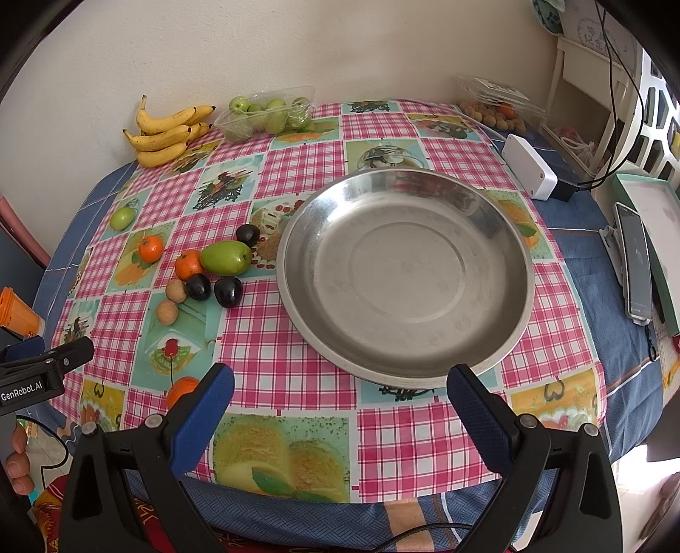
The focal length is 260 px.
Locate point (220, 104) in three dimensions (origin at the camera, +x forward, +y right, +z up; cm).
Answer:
(42.5, -26.5, 42.1)

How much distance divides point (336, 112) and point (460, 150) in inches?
9.97

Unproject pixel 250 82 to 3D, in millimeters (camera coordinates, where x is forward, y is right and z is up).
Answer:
(394, -188, 445)

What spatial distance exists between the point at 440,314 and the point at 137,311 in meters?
0.33

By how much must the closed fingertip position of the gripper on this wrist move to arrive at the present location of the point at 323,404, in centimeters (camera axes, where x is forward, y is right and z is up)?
(5.5, -1.3, -4.8)

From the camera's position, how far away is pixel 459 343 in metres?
0.20

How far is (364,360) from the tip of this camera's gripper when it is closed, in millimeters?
57

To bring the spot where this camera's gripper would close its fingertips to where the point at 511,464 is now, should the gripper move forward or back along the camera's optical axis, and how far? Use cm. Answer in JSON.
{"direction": "back", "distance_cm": 7.9}

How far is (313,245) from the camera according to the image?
250 mm

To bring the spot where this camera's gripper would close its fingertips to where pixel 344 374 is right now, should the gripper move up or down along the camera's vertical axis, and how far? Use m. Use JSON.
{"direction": "down", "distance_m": 0.027}

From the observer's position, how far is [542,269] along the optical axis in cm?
21.7

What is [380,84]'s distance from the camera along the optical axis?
0.41m

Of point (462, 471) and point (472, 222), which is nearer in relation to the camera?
point (462, 471)

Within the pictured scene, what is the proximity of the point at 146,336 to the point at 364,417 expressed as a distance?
241 mm

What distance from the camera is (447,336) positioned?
0.20 m

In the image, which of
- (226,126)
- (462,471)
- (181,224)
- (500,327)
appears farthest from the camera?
(226,126)

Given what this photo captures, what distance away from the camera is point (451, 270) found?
0.754 feet

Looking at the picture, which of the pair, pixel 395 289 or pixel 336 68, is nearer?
pixel 395 289

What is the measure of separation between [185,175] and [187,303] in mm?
281

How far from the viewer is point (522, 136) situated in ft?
1.17

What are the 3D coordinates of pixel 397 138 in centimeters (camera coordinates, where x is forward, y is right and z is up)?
(34.7, 9.1, 24.0)

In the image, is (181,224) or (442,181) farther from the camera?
(181,224)

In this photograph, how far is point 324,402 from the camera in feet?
0.61

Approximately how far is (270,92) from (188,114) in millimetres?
183

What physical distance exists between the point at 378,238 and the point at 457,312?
107 mm

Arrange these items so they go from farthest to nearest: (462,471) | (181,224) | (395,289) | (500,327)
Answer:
(181,224)
(395,289)
(500,327)
(462,471)

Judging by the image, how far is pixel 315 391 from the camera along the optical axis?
19.1 cm
